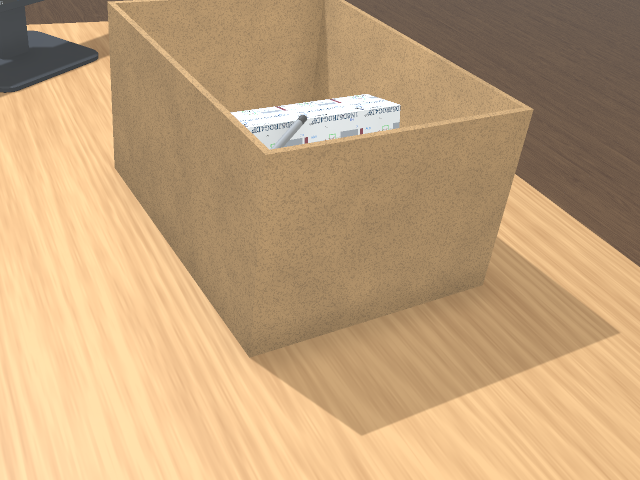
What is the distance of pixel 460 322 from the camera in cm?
81.2

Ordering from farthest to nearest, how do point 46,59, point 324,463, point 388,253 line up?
1. point 46,59
2. point 388,253
3. point 324,463

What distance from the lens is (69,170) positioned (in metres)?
0.98

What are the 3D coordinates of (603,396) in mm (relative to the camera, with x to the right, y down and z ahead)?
(277, 153, 740)

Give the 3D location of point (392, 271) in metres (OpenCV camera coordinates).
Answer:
(0.074, 0.032, 0.773)

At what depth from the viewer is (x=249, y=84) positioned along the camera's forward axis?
1.03 metres

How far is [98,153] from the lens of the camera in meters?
1.03

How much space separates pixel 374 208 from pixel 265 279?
0.12m

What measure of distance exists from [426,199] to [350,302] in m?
0.13

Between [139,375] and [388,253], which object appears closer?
[139,375]

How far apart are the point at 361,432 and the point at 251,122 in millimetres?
325

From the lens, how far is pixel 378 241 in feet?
2.42

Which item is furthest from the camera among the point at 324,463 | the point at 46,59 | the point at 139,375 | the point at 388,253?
the point at 46,59

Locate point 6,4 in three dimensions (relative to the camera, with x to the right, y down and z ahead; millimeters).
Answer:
(-492, -369, 1188)

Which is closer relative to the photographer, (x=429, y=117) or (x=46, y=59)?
(x=429, y=117)

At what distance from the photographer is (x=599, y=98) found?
3.93 metres

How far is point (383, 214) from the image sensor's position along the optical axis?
0.72 m

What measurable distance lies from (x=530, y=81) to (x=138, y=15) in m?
3.44

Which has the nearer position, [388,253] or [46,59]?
[388,253]

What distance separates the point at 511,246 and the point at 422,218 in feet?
0.80

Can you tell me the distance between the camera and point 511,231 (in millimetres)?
981

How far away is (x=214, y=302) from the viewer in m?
0.78

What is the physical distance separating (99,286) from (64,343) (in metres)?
0.09
